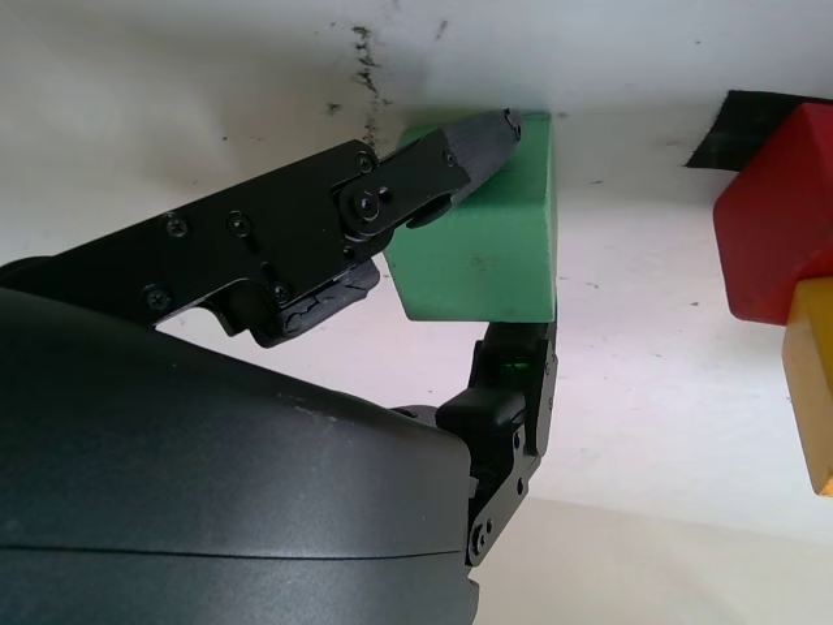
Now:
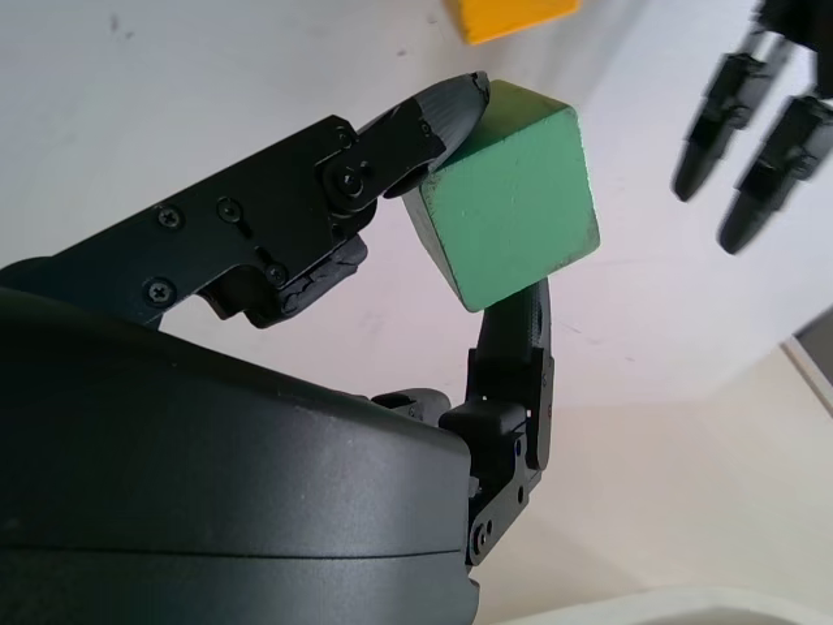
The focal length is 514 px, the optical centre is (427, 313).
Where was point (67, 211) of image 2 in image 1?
[308, 363]
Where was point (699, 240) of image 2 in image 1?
out of view
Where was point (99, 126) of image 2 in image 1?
[342, 323]
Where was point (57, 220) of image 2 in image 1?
[300, 366]
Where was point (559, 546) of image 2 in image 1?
out of view
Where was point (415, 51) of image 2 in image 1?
[710, 300]
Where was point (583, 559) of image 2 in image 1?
out of view
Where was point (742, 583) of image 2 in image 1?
out of view
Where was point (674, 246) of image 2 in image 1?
out of view
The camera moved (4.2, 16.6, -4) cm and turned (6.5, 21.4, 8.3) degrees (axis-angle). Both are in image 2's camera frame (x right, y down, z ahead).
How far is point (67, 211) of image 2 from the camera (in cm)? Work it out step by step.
In image 1: (308, 363)
Lens distortion: small
With the camera's turn undone = (308, 363) rotated by (-6.5, -21.4, -8.3) degrees = (85, 474)
Shift in y = 474 - 211 = 263 px
Pixels from centre = 474 - 313 = 161 px
Depth = (focal length · move down - pixels from centre · move ahead) / shift = (514 · 16.6 - 161 · (-4)) / 263 = (8532.4 - (-644)) / 263 = 9176.4 / 263 = 34.9 cm
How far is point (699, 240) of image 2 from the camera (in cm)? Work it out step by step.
In image 1: out of view, so can't triangulate
Depth by eye ≈ 49.5 cm
